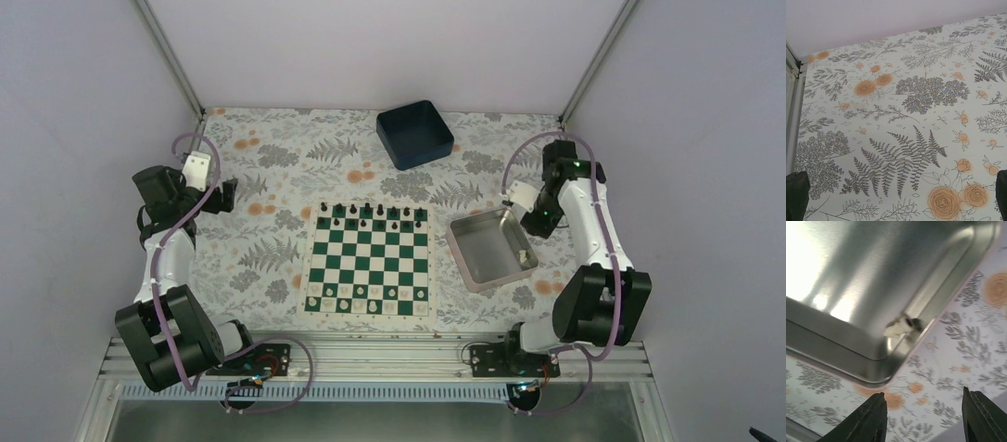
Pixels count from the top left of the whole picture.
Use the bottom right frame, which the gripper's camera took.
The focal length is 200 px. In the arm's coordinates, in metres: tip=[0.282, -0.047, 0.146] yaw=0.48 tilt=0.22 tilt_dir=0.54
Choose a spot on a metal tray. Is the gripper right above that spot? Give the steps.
Metal tray: at (867, 359)
Where the gripper would land: (902, 315)
Gap right in the picture: about -0.045 m
Gap up in the picture: about -0.051 m
Picture right, in the arm's axes = (cos(yaw), sin(yaw)) = (cos(0.48), sin(0.48)) = (0.887, 0.462)
Picture up, in the arm's axes = (-sin(yaw), cos(yaw)) = (-0.462, 0.887)
Move = gap right * picture right + gap up * picture up = -0.045 * (0.887, 0.462) + (-0.051) * (-0.462, 0.887) = (-0.016, -0.066) m
Target = tip + move = (0.282, -0.047) + (-0.016, -0.066) = (0.266, -0.113) m
Distance to move = sqrt((-0.016)^2 + (-0.066)^2) = 0.068 m
Lined up (within 0.02 m)? 0.068 >= 0.02, so no
